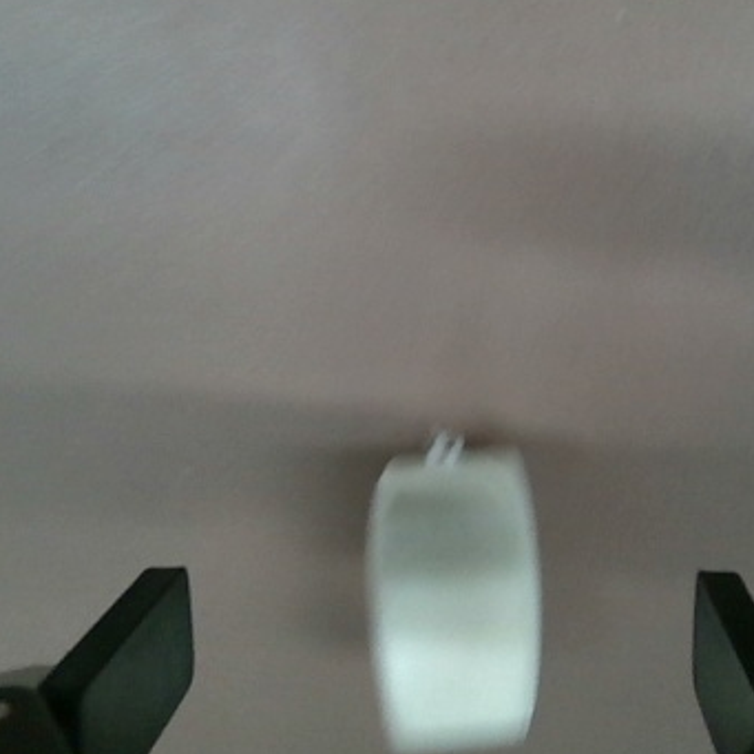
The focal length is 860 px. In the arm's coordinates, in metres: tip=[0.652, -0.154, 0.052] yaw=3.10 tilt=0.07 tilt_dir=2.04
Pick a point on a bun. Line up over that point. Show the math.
Bun: at (456, 598)
Where the gripper would land: (444, 566)
Error right in the picture ≈ 0.002 m
Error up in the picture ≈ -0.007 m
Picture right, in the arm's axes = (cos(yaw), sin(yaw)) = (cos(3.10), sin(3.10)) = (-0.999, 0.042)
Picture up, in the arm's axes = (-sin(yaw), cos(yaw)) = (-0.042, -0.999)
Move = error right × picture right + error up × picture up = 0.002 × (-0.999, 0.042) + (-0.007) × (-0.042, -0.999) = (-0.002, 0.007) m
New position = tip + move = (0.652, -0.154) + (-0.002, 0.007) = (0.650, -0.147) m
Length of the move = √((-0.002)² + 0.007²) = 0.007 m
Lined up before moving (within 0.02 m)? 0.007 < 0.02, so yes
